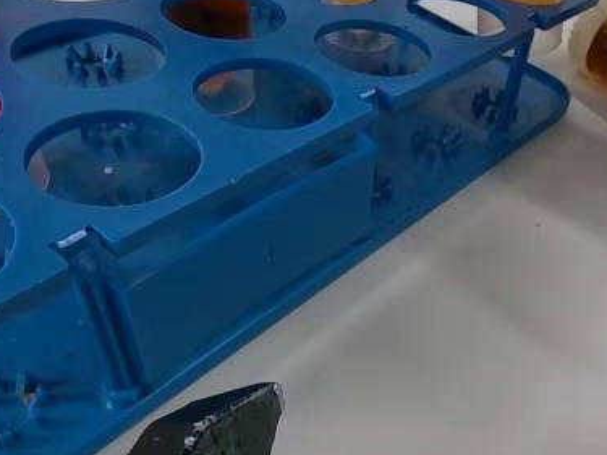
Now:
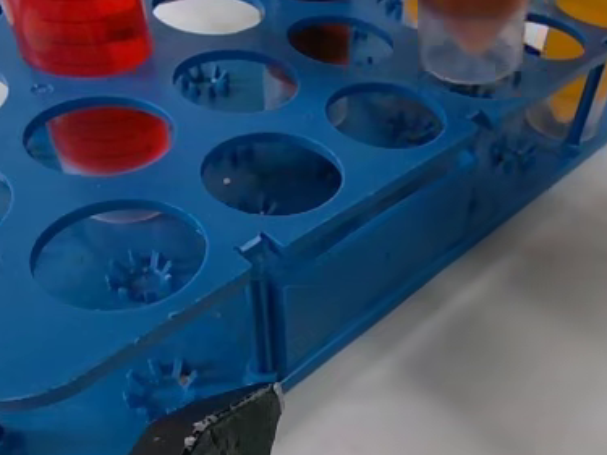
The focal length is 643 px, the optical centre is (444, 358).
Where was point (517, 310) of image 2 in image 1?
[431, 312]
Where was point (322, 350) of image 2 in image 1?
[199, 362]
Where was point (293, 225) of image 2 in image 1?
[133, 217]
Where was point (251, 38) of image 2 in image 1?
[117, 7]
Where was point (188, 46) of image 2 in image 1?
[36, 13]
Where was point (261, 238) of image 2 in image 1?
[87, 233]
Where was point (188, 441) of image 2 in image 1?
on the gripper
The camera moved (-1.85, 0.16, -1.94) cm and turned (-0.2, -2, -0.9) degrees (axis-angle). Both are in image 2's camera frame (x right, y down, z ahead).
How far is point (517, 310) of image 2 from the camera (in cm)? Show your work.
Match in image 1: (431, 312)
Lens distortion: small
Corrected for the turn = (431, 312) rotated by (0.2, 2, 0.9) degrees = (454, 310)
Shift in x = 454 - 517 = -63 px
Pixels from centre = 454 - 444 = 10 px
Depth = (focal length * move right - pixels from centre * move ahead) / shift = (643 * (-1.85) - 10 * (-1.94)) / (-63) = (-1189.55 - (-19.4)) / (-63) = -1170.15 / (-63) = 18.6 cm
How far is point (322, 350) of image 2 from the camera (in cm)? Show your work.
Match in image 1: (199, 362)
Lens distortion: small
Corrected for the turn = (199, 362) rotated by (0.2, 2, 0.9) degrees = (224, 356)
Shift in x = 224 - 322 = -98 px
Pixels from centre = 224 - 444 = -220 px
Depth = (focal length * move right - pixels from centre * move ahead) / shift = (643 * (-1.85) - (-220) * (-1.94)) / (-98) = (-1189.55 - 426.8) / (-98) = -1616.35 / (-98) = 16.5 cm
